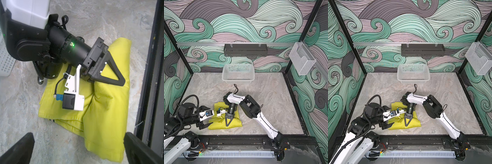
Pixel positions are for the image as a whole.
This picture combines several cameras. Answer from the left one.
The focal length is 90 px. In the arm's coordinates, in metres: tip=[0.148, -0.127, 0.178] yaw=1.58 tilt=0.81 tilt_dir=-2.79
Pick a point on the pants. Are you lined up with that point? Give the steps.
Pants: pixel (105, 120)
Where the gripper would land if it went straight down: (96, 123)
Offset right in the picture ≈ 0.019 m
Offset up in the picture ≈ 0.006 m
Picture right, in the arm's axes = (cos(yaw), sin(yaw)) = (cos(1.58), sin(1.58)) = (-0.009, 1.000)
Picture up, in the arm's axes = (-sin(yaw), cos(yaw)) = (-1.000, -0.009)
Move = offset right · picture right + offset up · picture up = 0.019 · (-0.009, 1.000) + 0.006 · (-1.000, -0.009) = (-0.006, 0.019) m
New position = tip + move = (0.148, -0.127) + (-0.006, 0.019) = (0.142, -0.108) m
Length of the move = √((-0.006)² + 0.019²) = 0.01992 m
Lined up (within 0.02 m)? 0.01992 < 0.02, so yes
